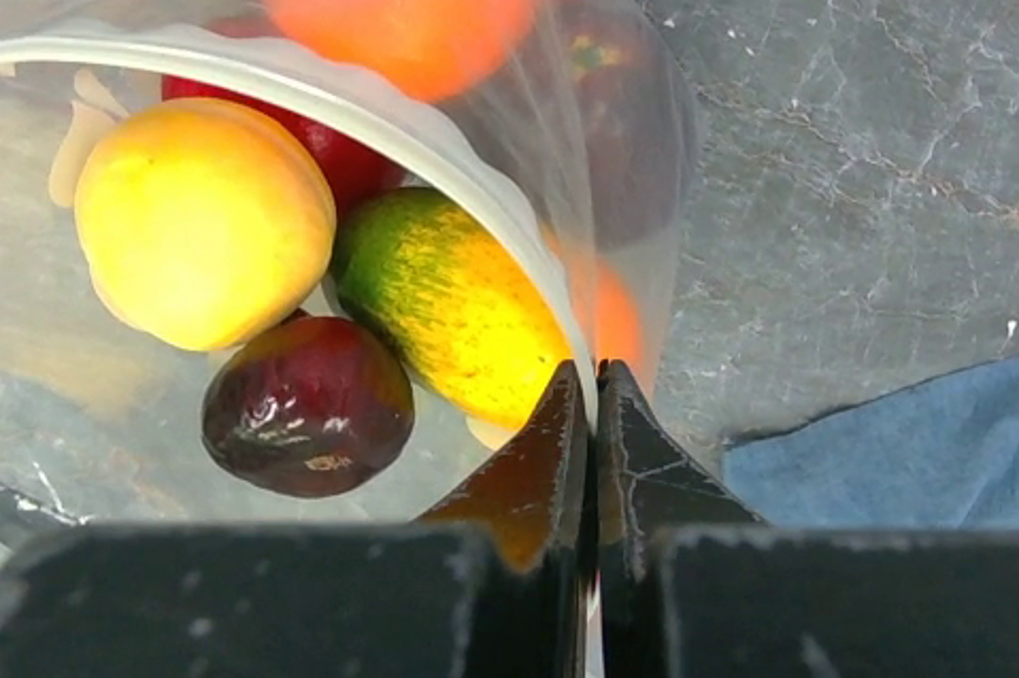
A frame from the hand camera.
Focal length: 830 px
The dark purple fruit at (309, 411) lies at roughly 0.199 m from the camera.
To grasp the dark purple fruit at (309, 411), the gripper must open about 0.048 m.
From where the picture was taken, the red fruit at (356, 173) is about 0.222 m away.
